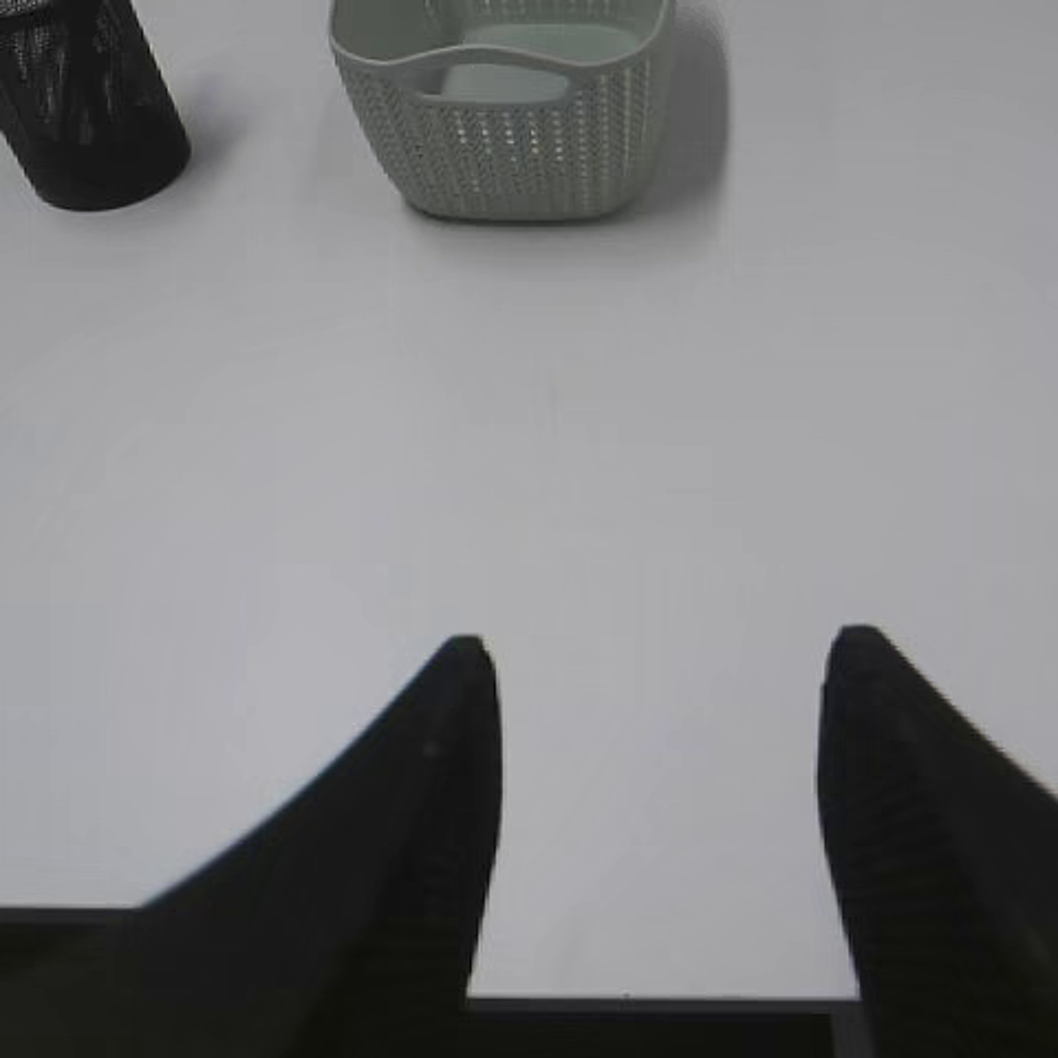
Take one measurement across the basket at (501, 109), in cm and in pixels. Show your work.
Real size ≈ 13.3 cm
Opposite edges: (355, 110), (662, 110)
Size in the image = 662 - 355 = 307 px
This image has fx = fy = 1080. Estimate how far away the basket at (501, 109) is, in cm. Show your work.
Depth = focal length × real size / size in the image = 1080 × 13.3 / 307 = 46.8 cm
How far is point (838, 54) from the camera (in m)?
0.596
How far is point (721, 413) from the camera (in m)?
0.433
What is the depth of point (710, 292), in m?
0.480
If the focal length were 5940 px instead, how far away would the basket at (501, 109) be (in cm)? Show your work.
Depth = focal length × real size / size in the image = 5940 × 13.3 / 307 = 257.3 cm
